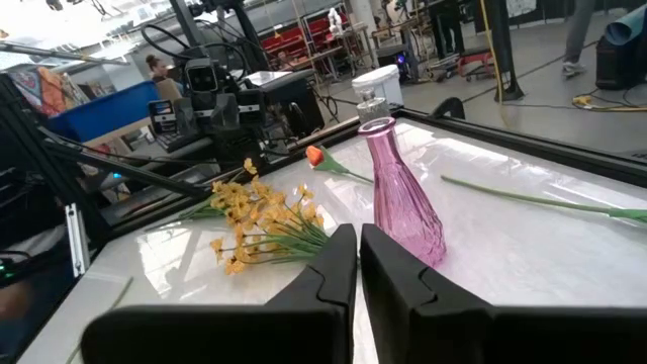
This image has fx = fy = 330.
What's the range from the camera to the point at (128,258) in centimeters? -> 58.5 cm.
Does the point at (97,135) appear closer to the camera than the point at (26,255) in this picture? -> No.
Need to know if the point at (163,221) is further from the camera than the point at (407,152). -> Yes.
I'd like the distance from the camera to the point at (150,300). Measure in centimeters. -> 43.4 cm.
Work out how far the point at (26,255) is from the point at (128,258). Measure in centimeters. -> 32.7 cm.
Straight-line distance, the point at (163,221) to the point at (150,300) in centimeters? -> 29.7 cm.
